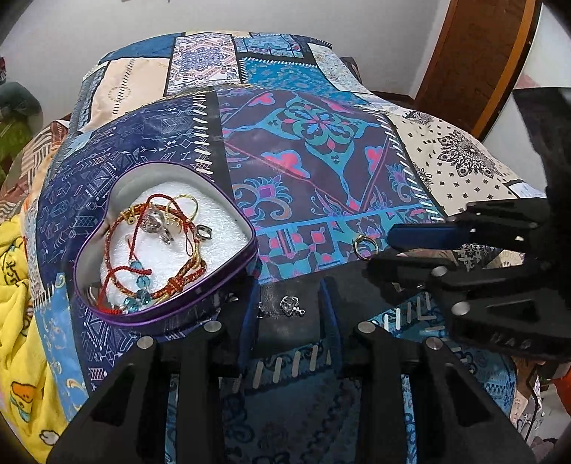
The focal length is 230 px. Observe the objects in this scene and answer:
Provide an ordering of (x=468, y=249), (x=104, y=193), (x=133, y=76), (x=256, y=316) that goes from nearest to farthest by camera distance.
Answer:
(x=256, y=316) < (x=104, y=193) < (x=468, y=249) < (x=133, y=76)

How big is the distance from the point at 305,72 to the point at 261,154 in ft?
1.543

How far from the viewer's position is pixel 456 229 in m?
0.116

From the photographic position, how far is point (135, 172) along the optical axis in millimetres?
116

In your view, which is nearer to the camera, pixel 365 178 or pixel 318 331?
pixel 318 331

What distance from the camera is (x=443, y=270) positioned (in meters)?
0.092

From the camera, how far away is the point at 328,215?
16.5 centimetres

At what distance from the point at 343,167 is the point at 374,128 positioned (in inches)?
3.21

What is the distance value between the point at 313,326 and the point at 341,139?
0.166 m

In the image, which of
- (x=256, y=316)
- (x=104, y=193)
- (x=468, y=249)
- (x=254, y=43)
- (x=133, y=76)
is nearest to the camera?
(x=256, y=316)

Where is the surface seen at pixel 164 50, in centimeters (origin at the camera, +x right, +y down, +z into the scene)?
(-32.3, -47.1, 39.4)

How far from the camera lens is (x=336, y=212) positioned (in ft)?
0.552

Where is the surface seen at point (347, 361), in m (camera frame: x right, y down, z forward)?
(0.020, 0.043, 0.065)

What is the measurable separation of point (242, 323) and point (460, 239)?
5.39 inches

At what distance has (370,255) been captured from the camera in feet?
0.505

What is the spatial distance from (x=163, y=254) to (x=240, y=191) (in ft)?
0.249

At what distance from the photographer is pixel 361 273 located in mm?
144

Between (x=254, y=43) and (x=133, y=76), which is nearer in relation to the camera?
(x=133, y=76)

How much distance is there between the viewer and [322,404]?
8.8cm

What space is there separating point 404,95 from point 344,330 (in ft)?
7.725

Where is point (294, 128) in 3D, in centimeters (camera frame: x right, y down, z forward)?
(0.8, -9.3, 19.2)

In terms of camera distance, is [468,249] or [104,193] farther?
[468,249]

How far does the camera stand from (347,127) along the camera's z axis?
20.8cm
